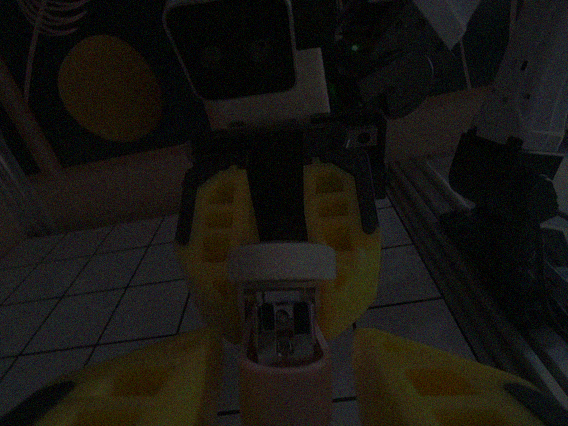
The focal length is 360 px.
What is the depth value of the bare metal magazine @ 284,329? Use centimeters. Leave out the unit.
8.4
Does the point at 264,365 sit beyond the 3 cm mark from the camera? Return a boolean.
True
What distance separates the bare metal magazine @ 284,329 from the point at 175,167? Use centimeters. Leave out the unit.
65.4
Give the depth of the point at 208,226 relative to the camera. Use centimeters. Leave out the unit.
13.6
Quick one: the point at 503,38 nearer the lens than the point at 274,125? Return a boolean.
False
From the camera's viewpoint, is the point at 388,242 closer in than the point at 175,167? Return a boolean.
True
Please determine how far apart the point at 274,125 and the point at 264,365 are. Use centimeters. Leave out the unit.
11.5
